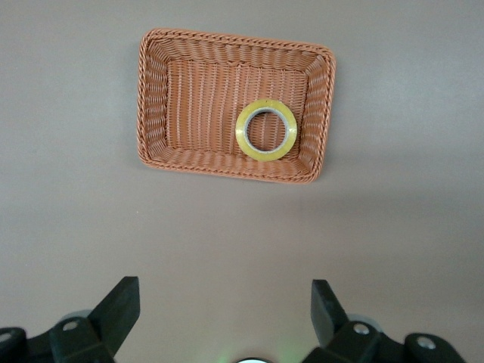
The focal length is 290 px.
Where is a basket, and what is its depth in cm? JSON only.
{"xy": [199, 77], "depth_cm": 57.4}
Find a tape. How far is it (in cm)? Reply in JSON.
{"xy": [265, 105], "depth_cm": 53.5}
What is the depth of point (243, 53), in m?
0.53
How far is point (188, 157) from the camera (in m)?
0.58
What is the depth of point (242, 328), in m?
0.68
